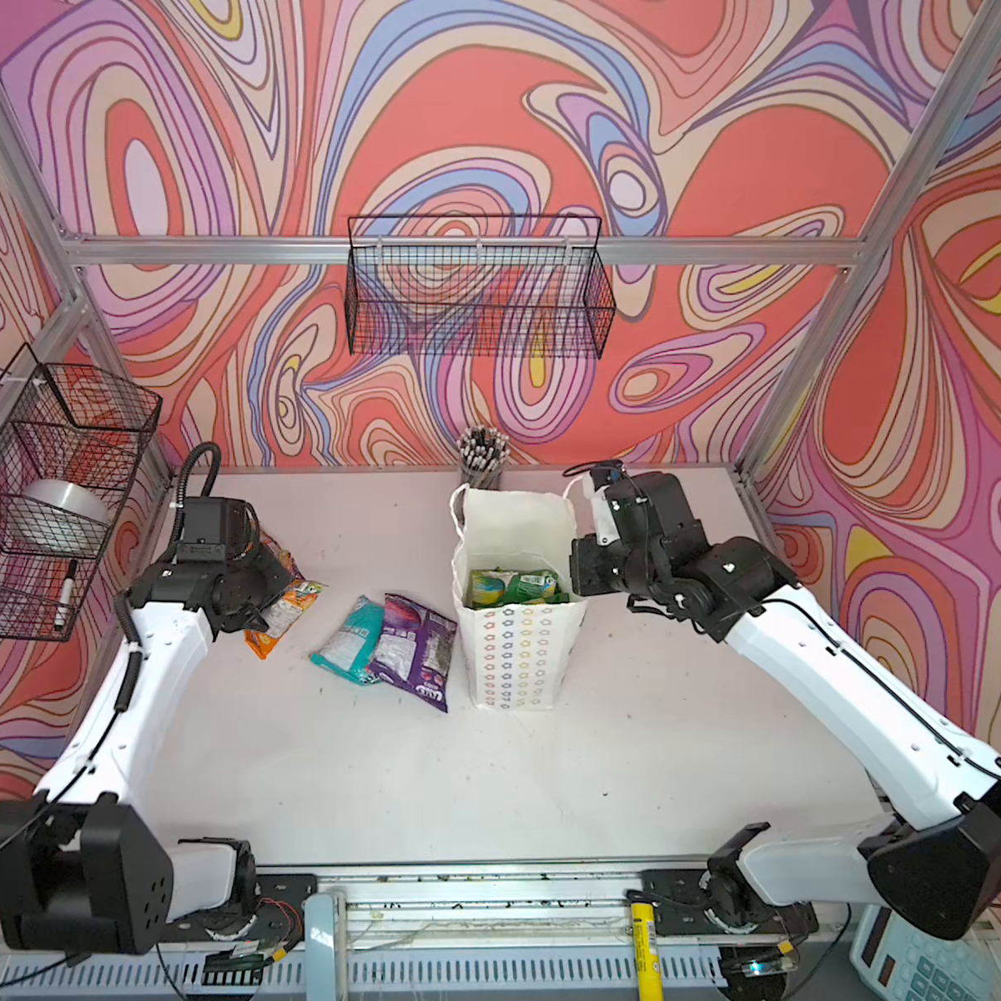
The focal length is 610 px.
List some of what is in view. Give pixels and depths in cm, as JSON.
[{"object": "purple snack packet", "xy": [414, 643], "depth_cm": 92.3}, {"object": "teal snack packet", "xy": [352, 653], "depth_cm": 93.1}, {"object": "silver tape roll", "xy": [52, 515], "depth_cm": 71.1}]
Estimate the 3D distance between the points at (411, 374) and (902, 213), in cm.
76.9
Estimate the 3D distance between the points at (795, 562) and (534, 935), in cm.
80.4
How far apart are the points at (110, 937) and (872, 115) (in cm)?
122.6
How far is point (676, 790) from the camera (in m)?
0.844
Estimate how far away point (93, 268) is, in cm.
94.7
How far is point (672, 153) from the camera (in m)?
0.855
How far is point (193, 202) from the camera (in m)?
0.892
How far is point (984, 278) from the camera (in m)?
0.746
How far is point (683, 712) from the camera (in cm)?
92.2
